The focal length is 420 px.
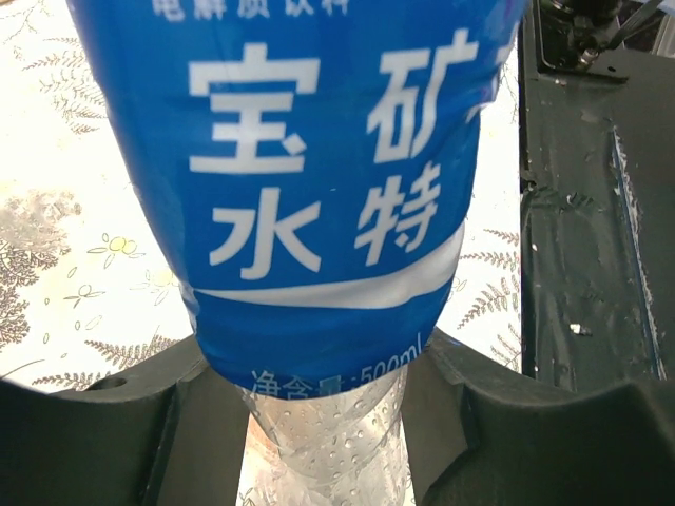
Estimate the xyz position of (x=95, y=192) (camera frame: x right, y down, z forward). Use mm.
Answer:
(-146, -40, 256)

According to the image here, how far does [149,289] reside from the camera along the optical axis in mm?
224

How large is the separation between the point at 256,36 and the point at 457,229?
0.039 metres

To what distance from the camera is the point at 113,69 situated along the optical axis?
0.041 m

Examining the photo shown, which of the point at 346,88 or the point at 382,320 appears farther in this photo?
the point at 382,320

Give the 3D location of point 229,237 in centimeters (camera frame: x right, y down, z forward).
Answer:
(-1.2, -0.2, 4.9)

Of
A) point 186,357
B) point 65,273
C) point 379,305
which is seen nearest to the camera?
point 379,305

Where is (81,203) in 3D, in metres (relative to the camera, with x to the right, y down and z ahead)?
(-0.152, -0.032, 0.251)

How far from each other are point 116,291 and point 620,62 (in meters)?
0.418

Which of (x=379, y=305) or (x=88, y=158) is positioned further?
(x=88, y=158)

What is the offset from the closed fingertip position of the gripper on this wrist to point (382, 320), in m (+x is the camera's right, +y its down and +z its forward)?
(0.010, -0.008, -0.085)

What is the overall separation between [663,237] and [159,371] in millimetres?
298

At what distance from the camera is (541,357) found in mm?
216

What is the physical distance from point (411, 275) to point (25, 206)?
0.275 metres

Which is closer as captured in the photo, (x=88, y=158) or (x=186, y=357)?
(x=186, y=357)

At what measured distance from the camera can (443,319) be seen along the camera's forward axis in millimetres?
221

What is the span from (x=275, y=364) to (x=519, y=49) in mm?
388

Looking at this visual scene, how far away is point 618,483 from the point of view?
31mm

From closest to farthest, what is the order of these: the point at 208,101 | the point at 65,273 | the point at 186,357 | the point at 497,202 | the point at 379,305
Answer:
the point at 208,101 → the point at 379,305 → the point at 186,357 → the point at 65,273 → the point at 497,202

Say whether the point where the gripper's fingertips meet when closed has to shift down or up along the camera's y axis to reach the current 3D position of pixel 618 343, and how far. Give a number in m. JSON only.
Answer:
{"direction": "down", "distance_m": 0.028}

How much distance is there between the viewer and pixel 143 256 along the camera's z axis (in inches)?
9.24

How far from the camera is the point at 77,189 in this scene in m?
0.257

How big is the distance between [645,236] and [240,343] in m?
0.286

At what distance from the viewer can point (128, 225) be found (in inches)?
9.64

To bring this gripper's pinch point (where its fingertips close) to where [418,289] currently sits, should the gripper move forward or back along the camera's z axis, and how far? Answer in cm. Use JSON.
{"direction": "back", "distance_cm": 8.6}

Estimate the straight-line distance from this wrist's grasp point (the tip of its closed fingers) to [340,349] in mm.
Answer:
84

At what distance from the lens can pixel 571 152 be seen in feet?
0.955
